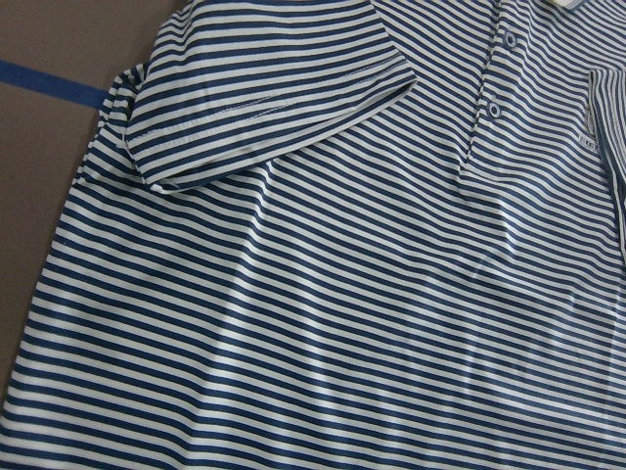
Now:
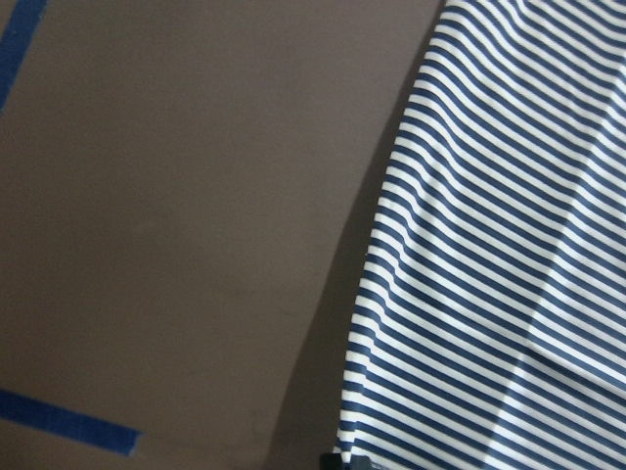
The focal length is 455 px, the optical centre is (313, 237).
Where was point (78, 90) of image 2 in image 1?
out of view
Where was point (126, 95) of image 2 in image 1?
out of view
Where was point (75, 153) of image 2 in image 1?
out of view
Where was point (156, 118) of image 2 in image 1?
out of view
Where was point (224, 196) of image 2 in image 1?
out of view
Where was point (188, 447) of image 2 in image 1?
out of view
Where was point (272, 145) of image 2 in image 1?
out of view
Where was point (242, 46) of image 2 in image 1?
out of view
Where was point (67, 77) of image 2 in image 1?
out of view
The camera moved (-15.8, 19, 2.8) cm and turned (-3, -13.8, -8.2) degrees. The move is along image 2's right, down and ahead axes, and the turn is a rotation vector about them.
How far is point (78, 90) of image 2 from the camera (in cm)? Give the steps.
In image 1: out of view, so can't triangulate
Depth by eye: about 16.9 cm
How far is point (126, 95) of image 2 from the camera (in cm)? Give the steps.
In image 1: out of view, so can't triangulate
Depth by eye: about 17.1 cm
